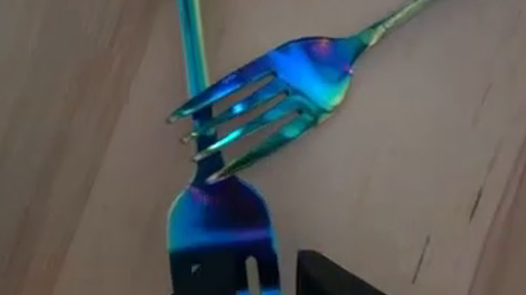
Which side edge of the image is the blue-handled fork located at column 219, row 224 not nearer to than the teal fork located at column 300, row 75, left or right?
right
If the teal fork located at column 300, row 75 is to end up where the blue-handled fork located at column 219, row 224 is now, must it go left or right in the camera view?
left
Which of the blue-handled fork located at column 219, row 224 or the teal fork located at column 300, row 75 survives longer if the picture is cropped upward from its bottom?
the teal fork
